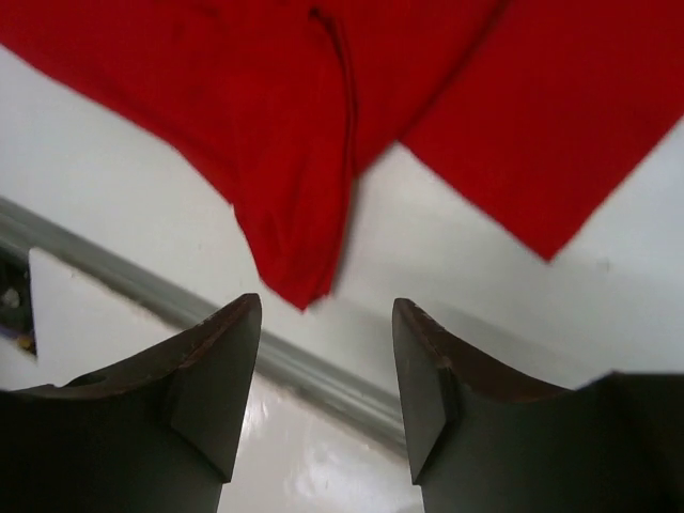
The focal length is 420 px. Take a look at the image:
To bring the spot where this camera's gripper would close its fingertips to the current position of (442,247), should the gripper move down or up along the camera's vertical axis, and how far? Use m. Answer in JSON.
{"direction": "up", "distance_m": 0.024}

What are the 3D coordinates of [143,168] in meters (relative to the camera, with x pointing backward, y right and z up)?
(-0.272, -0.130, 0.062)

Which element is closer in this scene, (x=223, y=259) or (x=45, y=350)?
(x=223, y=259)

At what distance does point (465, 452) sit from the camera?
2.64 inches

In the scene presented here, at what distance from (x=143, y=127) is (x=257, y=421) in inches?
7.97

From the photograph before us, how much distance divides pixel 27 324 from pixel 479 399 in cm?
46.6

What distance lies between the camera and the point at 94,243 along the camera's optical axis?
320 mm

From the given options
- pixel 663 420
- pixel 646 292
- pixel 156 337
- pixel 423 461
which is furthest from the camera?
pixel 156 337

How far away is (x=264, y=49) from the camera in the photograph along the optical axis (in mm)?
210

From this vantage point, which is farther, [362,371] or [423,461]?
[362,371]

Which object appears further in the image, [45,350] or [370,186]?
[45,350]

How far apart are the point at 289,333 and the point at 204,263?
2.86 inches

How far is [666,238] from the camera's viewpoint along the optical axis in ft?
0.50

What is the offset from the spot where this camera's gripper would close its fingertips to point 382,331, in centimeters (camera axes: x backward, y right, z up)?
(-7.1, 2.7, -2.0)

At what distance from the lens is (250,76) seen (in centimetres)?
21.7

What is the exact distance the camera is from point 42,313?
1.235 ft

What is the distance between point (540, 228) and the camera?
17.2 cm

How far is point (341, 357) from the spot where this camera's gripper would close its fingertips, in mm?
96

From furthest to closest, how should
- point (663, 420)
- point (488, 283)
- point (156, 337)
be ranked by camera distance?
point (156, 337) > point (488, 283) > point (663, 420)

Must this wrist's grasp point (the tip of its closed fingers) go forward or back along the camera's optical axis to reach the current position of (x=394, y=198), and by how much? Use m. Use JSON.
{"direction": "forward", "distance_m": 0.048}

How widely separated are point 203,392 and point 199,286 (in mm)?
194

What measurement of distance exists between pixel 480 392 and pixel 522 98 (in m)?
0.14

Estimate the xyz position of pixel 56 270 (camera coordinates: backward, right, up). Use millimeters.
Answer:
(-348, -240, -7)

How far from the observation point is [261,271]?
24.2 centimetres

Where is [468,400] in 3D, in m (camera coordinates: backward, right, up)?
(-0.065, 0.020, -0.022)

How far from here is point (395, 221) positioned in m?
0.20

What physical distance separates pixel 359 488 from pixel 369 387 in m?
0.07
